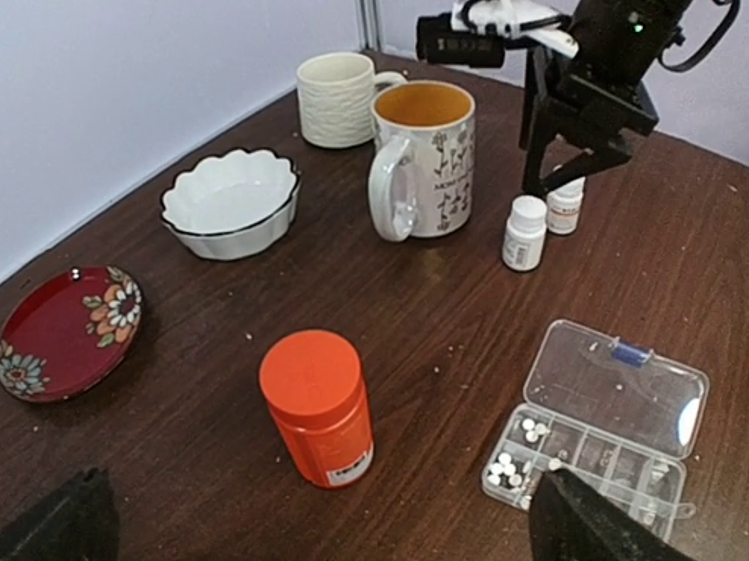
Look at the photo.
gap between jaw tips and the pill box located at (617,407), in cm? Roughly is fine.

30cm

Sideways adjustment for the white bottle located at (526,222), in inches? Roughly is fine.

Right by 6in

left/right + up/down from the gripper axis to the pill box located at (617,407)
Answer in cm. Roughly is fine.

Right by 21cm, down by 14cm

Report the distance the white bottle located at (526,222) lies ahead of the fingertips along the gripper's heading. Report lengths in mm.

294mm

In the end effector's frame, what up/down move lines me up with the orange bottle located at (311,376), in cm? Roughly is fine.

Down by 8cm

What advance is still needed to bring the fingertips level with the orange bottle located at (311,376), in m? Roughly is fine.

0.14m

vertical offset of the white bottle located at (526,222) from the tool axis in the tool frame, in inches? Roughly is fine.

Down by 2in

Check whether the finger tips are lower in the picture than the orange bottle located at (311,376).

Yes

